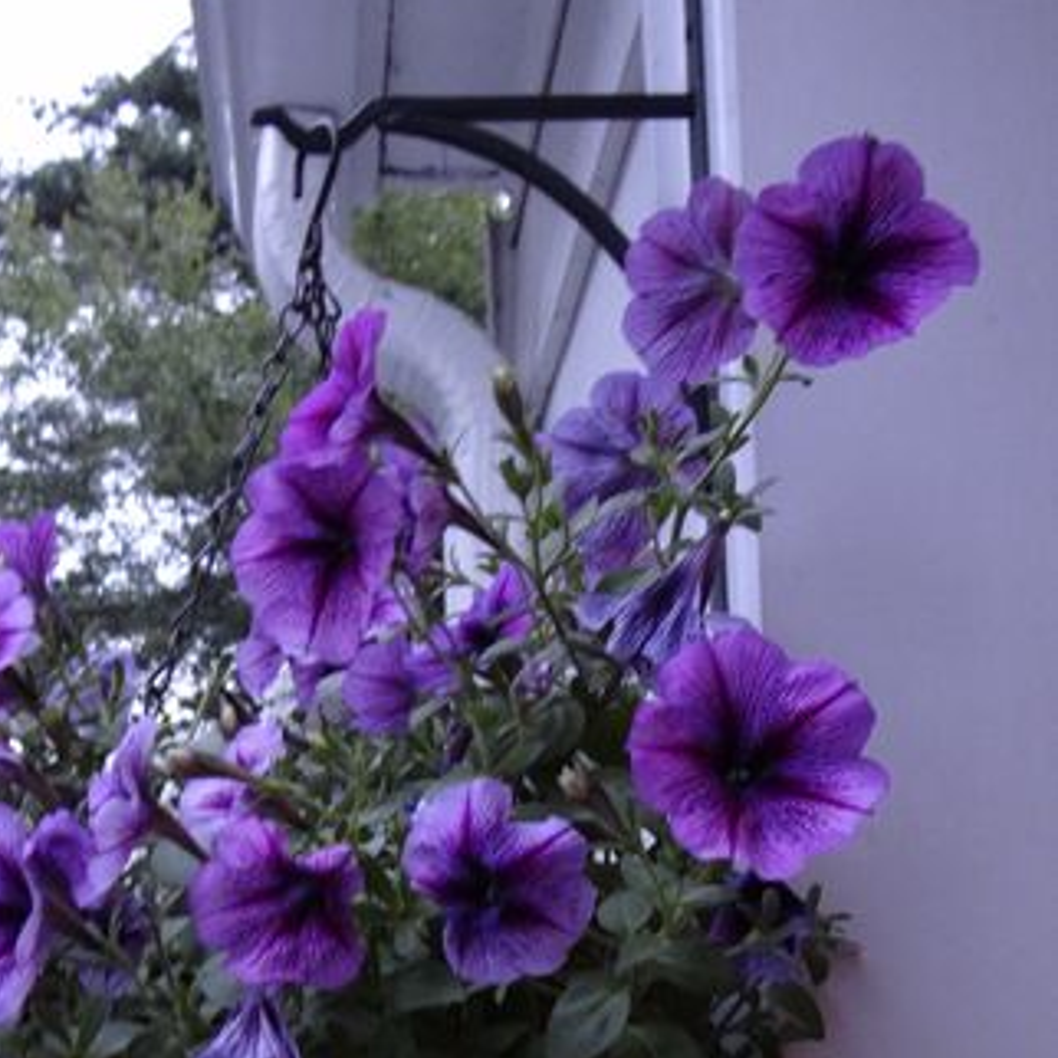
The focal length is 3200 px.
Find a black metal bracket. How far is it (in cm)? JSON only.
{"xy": [484, 142], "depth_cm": 157.5}
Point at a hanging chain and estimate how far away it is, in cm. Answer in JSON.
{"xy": [244, 455], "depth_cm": 152.1}
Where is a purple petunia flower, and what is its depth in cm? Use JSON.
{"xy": [754, 754], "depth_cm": 117.7}
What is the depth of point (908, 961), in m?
1.350
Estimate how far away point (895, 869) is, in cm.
135.6
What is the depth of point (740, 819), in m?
1.174
